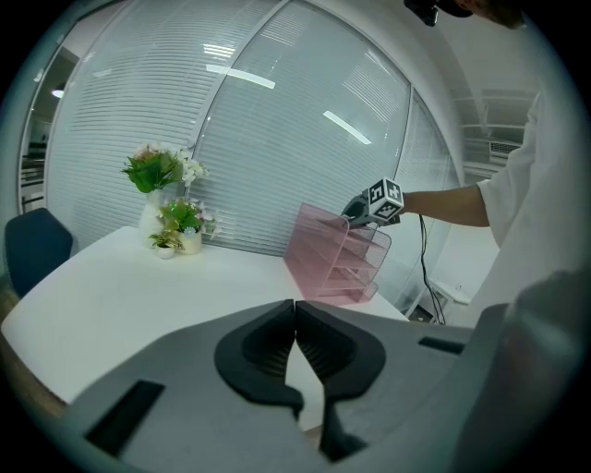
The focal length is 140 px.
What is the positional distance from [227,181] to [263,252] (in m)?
0.357

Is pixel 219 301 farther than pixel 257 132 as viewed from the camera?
No

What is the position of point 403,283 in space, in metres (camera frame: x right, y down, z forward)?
(1.311, 0.593, 1.410)

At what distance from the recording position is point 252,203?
0.571 m

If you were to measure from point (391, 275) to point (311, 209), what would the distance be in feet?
4.010

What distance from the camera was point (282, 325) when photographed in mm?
83

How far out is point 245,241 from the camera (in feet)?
2.003

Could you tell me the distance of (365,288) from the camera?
463mm

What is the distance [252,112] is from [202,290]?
0.658 metres

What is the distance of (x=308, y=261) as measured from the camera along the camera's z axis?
18.16 inches

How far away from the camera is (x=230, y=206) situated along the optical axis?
542 mm

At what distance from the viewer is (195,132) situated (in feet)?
1.262

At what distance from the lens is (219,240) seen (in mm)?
565

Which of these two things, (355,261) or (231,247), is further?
(231,247)

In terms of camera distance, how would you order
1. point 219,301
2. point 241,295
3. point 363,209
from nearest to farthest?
point 219,301 < point 241,295 < point 363,209

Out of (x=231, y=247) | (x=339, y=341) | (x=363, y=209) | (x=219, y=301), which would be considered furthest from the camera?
(x=231, y=247)

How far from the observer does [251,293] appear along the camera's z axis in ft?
1.238

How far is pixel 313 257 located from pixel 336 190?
41.4 centimetres

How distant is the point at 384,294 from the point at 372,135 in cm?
147.3

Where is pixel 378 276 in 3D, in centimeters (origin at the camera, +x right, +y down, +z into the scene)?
(72.2, 36.9, 109.5)

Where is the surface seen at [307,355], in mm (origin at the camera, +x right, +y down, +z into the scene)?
(9, 94, 89)

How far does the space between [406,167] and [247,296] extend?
4.149 ft

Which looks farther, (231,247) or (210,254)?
(231,247)
